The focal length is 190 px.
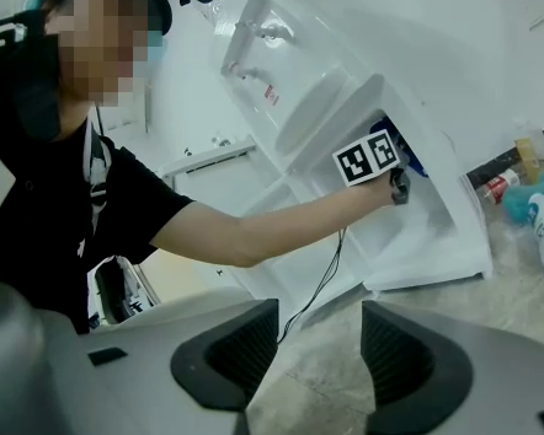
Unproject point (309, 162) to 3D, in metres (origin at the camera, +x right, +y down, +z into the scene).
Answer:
(0.085, -0.129, 0.419)

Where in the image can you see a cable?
(336,248)

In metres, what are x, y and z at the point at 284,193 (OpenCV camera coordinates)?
(0.033, -0.063, 0.490)

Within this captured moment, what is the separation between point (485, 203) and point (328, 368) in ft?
1.902

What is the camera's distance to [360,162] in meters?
0.255

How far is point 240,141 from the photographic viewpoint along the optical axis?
1004 mm

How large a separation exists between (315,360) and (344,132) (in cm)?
52.4

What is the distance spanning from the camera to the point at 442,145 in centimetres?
19.9

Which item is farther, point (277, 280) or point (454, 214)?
point (277, 280)

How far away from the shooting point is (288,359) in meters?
0.454

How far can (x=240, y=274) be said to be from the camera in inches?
21.96

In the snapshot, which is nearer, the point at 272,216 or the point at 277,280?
the point at 272,216

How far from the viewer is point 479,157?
0.976 feet

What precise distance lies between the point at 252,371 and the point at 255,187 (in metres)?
0.931

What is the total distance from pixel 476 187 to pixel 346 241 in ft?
1.385

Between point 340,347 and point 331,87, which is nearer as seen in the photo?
point 331,87

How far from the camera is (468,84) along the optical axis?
0.801 feet

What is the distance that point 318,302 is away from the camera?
0.481 metres
